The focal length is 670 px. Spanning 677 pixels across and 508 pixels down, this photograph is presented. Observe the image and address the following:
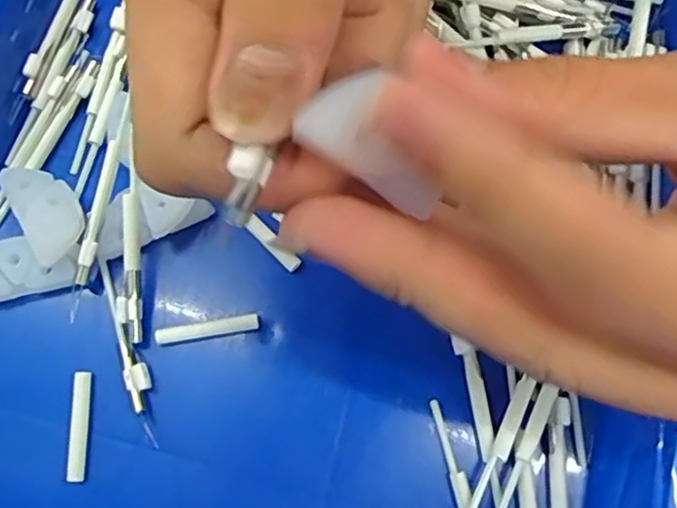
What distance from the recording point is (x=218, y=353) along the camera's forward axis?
0.217 m

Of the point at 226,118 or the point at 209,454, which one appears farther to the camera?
the point at 209,454

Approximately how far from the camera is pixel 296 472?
209mm

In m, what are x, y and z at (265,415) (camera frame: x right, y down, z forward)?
(-0.024, 0.052, 0.213)

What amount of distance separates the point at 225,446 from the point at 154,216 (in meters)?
0.077

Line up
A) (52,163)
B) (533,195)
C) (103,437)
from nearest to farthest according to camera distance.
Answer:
(533,195), (103,437), (52,163)

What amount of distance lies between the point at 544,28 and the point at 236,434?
0.563 ft

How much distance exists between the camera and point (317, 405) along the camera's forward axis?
0.214 metres

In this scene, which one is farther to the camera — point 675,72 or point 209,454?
point 209,454

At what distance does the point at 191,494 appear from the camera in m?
0.206

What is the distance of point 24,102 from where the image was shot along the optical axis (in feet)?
0.767

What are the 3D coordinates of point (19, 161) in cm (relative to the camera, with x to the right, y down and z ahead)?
(-11.1, -3.2, 22.8)

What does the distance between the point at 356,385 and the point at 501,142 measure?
0.415ft

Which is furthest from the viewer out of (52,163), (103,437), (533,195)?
(52,163)

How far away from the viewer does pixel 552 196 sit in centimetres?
10.3

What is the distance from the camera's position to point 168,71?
0.390 ft

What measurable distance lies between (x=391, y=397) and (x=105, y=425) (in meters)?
0.092

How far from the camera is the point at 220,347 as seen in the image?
0.712 feet

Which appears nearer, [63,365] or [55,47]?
[63,365]

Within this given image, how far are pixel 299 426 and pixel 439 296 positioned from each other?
0.108 metres

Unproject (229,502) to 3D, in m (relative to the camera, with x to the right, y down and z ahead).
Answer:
(-0.034, 0.077, 0.206)

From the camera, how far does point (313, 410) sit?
213 millimetres

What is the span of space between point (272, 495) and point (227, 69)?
140mm
